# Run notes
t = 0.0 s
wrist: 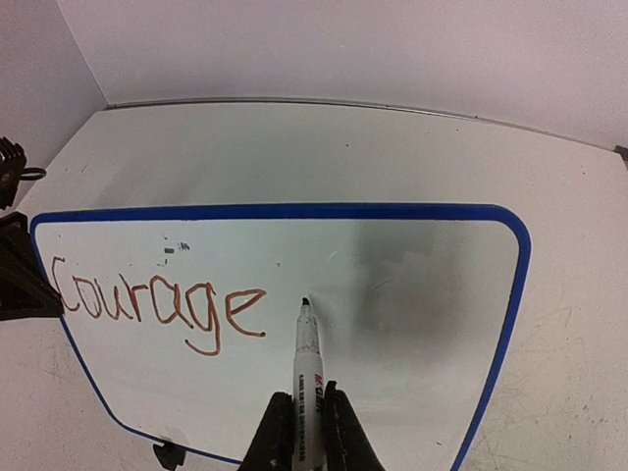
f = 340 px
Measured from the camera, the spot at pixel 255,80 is 0.585 m away.
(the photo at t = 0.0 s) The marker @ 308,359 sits 0.104 m from the camera.
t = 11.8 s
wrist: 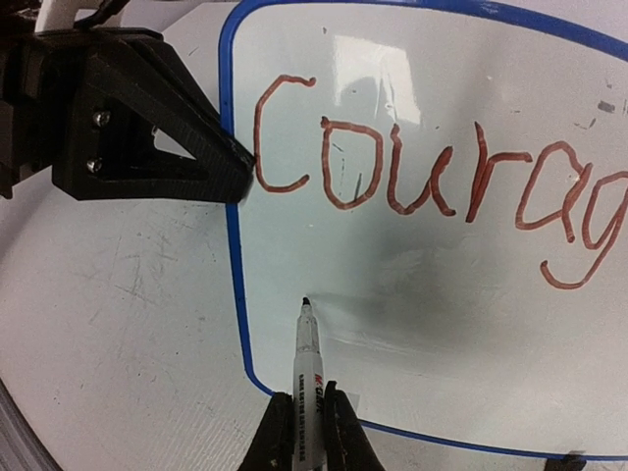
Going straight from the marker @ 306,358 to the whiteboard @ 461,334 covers 0.067 m.
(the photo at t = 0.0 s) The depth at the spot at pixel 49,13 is 0.489 m.
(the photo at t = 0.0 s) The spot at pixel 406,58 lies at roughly 0.462 m from the camera.
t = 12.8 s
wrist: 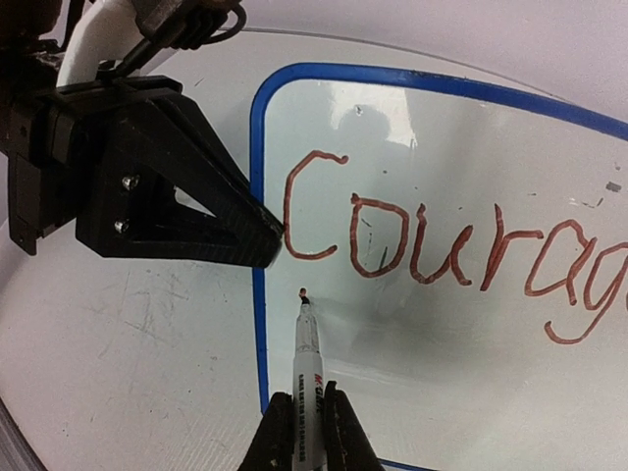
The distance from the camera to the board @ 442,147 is 0.098 m.
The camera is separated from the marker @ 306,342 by 0.115 m.
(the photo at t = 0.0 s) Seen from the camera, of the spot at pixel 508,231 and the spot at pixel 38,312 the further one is the spot at pixel 38,312.
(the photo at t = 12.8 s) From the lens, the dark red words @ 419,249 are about 0.114 m away.
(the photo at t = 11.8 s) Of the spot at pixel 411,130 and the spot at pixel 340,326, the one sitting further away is the spot at pixel 340,326.
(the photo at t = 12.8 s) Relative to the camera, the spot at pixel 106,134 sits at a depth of 0.105 m.
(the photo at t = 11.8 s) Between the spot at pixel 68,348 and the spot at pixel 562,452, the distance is 0.404 m.
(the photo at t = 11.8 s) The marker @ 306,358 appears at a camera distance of 0.109 m.
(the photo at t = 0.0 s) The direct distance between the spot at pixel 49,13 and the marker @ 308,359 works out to 0.879 m.
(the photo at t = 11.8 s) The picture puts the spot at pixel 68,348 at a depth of 0.253 m.
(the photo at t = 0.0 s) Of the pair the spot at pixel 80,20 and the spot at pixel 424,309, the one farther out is the spot at pixel 80,20.
